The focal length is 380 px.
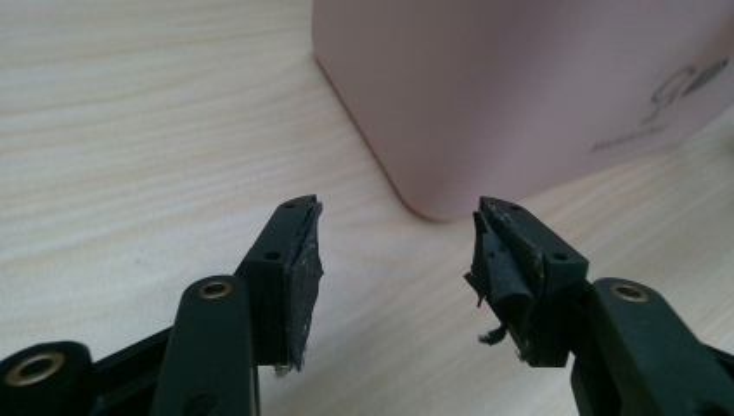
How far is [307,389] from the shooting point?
0.406ft

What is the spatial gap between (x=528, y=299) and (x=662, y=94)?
0.449 feet

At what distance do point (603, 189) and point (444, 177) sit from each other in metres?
0.114

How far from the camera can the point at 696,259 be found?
187 millimetres

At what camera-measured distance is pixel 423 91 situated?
0.138 m

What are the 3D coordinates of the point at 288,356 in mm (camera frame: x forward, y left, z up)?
(78, 16, -31)

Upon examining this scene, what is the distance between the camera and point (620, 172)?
21.6 cm

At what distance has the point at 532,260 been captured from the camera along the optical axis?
7.9 cm

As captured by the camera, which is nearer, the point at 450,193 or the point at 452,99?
the point at 452,99

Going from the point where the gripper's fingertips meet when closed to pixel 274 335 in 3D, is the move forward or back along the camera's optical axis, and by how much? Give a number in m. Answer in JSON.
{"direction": "back", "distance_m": 0.037}

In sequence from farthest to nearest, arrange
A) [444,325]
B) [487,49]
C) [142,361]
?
1. [444,325]
2. [487,49]
3. [142,361]

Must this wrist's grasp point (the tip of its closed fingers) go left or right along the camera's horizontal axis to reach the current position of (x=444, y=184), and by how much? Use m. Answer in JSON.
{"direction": "right", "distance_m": 0.021}

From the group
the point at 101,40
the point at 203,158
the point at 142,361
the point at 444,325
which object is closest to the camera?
the point at 142,361

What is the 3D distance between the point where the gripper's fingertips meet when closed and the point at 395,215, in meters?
0.057

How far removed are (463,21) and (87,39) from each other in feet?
0.677

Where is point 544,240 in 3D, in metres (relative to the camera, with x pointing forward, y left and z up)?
(0.081, -0.038, -0.007)

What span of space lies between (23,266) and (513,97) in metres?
0.175

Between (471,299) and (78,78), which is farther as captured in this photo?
(78,78)

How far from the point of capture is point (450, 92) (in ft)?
0.412

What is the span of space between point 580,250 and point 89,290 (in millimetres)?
204

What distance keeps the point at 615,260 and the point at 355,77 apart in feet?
0.496

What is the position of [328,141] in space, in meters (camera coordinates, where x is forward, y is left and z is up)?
(0.189, 0.020, 0.034)

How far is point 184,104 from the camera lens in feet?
0.613

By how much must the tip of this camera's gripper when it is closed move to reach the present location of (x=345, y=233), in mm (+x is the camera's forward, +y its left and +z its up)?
(47, 19, -3)

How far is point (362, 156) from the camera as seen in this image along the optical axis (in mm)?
187

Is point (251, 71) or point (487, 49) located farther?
point (251, 71)

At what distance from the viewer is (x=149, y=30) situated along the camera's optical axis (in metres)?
0.217
